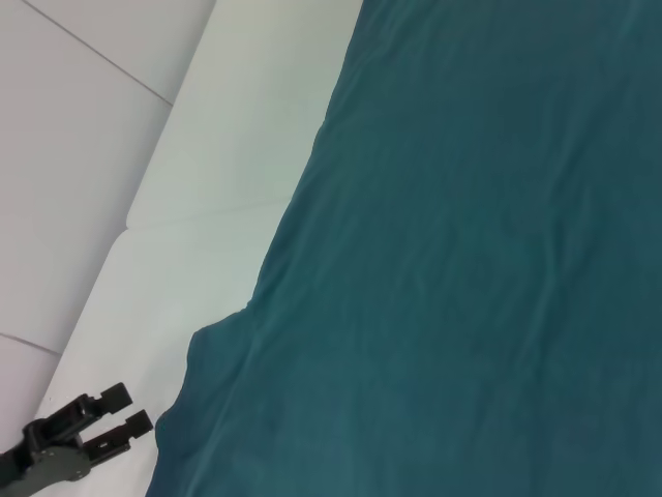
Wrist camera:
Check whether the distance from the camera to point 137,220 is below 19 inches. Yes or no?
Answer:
no
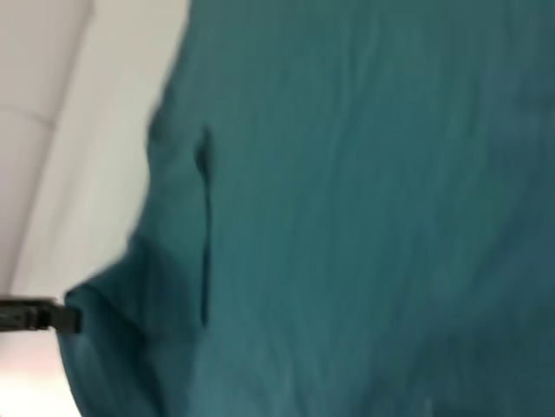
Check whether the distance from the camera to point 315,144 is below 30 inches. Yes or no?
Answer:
yes
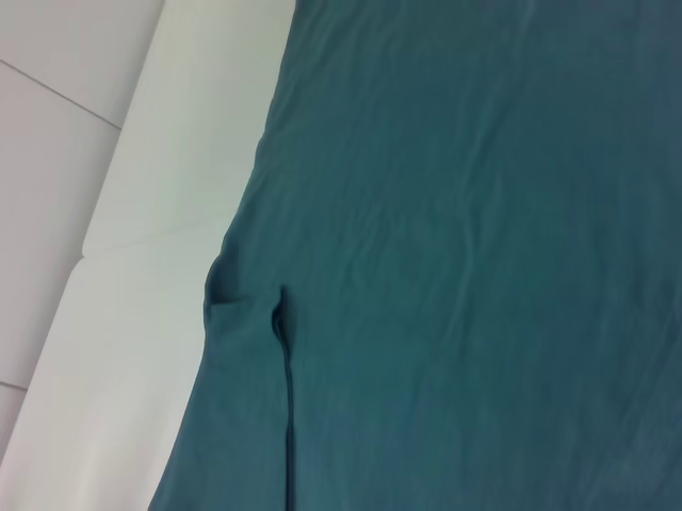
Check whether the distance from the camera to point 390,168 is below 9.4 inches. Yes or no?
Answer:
no
